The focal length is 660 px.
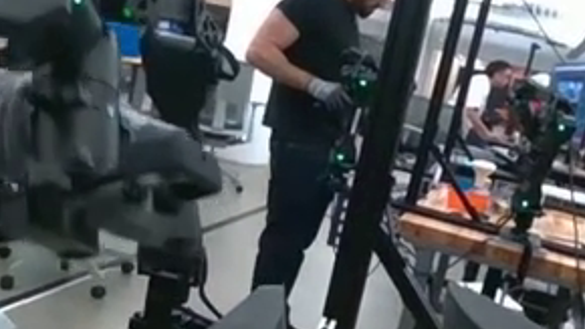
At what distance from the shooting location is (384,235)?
76.7 centimetres

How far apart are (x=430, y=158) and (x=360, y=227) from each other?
159.8 cm

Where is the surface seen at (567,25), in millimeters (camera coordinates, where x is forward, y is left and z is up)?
(5178, -2185, 1098)

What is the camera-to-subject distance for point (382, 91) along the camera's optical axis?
742 mm

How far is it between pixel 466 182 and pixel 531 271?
2.429ft

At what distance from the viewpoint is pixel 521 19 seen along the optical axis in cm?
496.4

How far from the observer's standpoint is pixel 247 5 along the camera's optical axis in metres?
5.856

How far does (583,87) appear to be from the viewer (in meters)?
2.965

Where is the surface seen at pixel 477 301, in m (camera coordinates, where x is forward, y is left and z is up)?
(0.095, -0.027, -0.020)

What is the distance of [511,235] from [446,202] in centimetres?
36.7

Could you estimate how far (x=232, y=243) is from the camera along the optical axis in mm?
4216

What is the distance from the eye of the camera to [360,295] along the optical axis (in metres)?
0.789

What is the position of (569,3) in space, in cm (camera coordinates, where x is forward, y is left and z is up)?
(512.2, -217.4, 125.8)

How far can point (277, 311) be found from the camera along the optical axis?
92 millimetres

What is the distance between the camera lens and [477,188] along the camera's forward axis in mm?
2589
